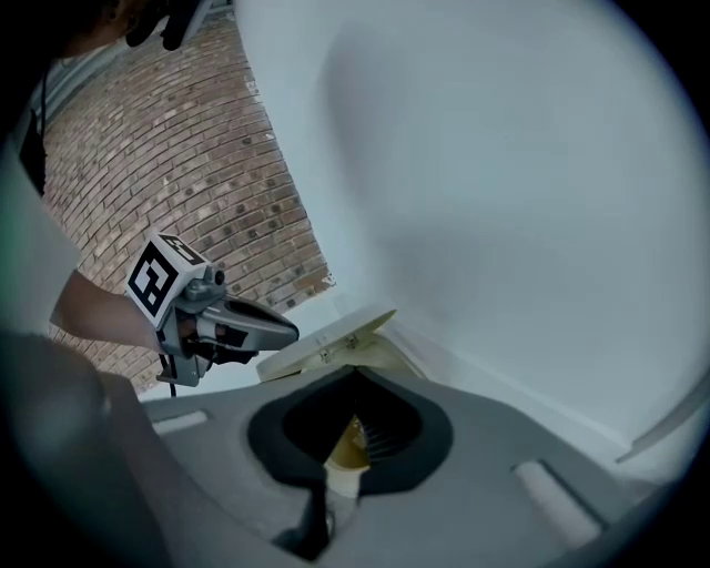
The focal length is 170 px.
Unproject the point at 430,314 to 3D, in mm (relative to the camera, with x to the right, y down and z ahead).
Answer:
(151, 65, 322)

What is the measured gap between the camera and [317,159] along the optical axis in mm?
422

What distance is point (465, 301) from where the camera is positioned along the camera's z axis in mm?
234

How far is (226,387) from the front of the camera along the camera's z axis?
0.65 meters

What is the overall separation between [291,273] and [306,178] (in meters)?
0.43

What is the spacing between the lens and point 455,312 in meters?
0.26

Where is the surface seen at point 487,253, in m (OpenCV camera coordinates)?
(0.160, -0.036, 0.173)

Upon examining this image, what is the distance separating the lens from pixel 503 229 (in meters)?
0.14

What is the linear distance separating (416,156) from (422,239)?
0.12m

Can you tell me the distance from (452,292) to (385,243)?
169 mm

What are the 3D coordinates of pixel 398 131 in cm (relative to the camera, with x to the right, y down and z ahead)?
(6.1, -21.8, 18.9)

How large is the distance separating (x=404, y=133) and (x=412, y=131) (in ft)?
0.05

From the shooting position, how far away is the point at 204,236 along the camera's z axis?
21.79 inches

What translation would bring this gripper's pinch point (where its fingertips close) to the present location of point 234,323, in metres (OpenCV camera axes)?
(-0.115, -0.012, 0.037)

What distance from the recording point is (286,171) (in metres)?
0.65

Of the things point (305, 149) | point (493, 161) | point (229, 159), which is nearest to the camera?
point (493, 161)

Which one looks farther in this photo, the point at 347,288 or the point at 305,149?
the point at 347,288

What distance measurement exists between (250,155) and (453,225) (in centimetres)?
85.2

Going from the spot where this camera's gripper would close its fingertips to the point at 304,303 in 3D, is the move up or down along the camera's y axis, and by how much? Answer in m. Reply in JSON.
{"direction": "down", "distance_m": 0.052}

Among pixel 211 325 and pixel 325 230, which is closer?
pixel 211 325

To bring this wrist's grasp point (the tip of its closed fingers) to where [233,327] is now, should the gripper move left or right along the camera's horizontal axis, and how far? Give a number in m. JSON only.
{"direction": "left", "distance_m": 0.116}

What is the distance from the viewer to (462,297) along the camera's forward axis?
0.780ft

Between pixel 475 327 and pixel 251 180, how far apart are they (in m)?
0.91

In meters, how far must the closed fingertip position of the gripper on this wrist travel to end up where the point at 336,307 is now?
0.71

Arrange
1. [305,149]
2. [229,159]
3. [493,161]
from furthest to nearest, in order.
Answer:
1. [229,159]
2. [305,149]
3. [493,161]

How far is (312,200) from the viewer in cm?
59.9

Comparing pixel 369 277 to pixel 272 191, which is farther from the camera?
pixel 272 191
